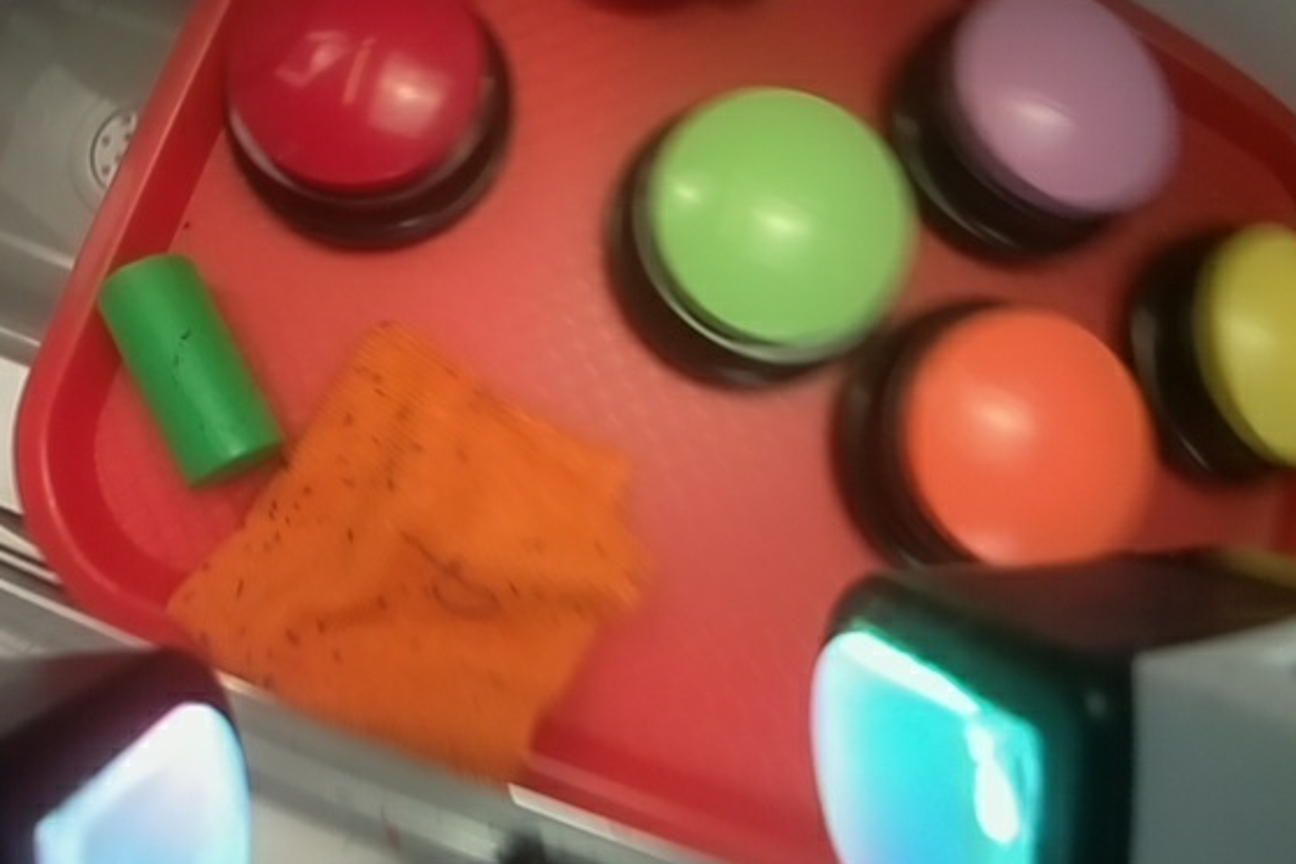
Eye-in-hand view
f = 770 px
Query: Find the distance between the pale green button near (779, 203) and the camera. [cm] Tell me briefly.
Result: The pale green button near (779, 203) sits about 20.3 cm away.
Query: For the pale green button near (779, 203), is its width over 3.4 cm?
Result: yes
